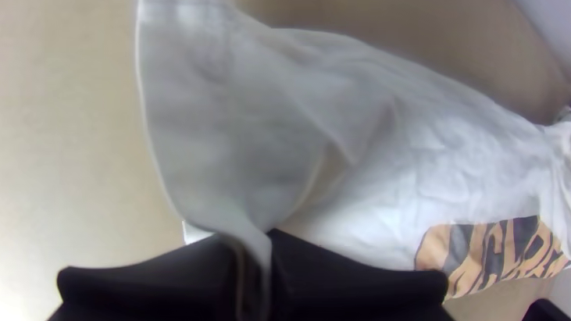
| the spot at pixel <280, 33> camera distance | 5.2 in. |
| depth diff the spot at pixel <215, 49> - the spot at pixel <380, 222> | -1.2 in. |
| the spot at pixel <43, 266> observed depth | 4.2 in. |
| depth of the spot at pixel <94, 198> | 4.6 in. |
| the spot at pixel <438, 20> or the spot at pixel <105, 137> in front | The spot at pixel <105, 137>. |
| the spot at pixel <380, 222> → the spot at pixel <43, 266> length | 8.5 in. |
